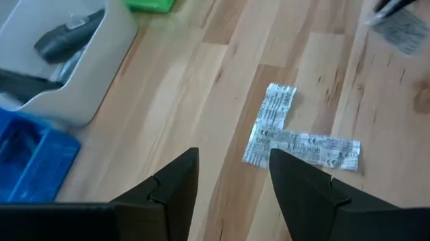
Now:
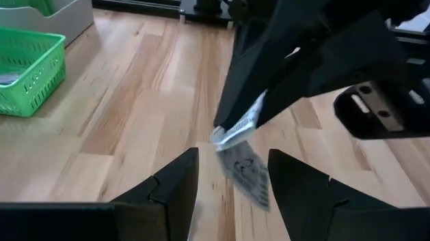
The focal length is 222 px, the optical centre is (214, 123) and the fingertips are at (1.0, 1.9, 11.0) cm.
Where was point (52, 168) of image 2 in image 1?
[185, 55]
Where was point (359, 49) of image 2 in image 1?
out of view
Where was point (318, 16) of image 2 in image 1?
out of view
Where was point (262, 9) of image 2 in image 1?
out of view
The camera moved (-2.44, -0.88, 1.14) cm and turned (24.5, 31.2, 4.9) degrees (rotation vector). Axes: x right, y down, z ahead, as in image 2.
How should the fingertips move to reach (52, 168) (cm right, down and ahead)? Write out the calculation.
Same point in image 1: (185, 55)
Lens distortion: small, but the shift is too small to rely on once the turn is undone
Depth by eye ≈ 22.2 cm
Right of the camera ≈ -16.4 cm
Down from the camera ≈ 4.6 cm
From the fingertips = (right, down, depth) − fingertips = (-16.4, 4.6, 22.2) − (1.0, 1.9, 11.0) = (-17.4, 2.7, 11.2) cm
Between the fingers? no
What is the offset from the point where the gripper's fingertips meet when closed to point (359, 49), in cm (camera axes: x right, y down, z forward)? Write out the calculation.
Same point in image 1: out of view, so can't triangulate
Depth by eye ≈ 9.4 cm
Right of the camera = (x − centre x) × depth ÷ focal length = (359 − 214) × 9.4 ÷ 222 = 6.1 cm
Down from the camera = (y − centre y) × depth ÷ focal length = (49 − 123) × 9.4 ÷ 222 = -3.1 cm
From the fingertips = (right, down, depth) − fingertips = (6.1, -3.1, 9.4) − (1.0, 1.9, 11.0) = (5.1, -5.0, -1.6) cm
Between the fingers? no
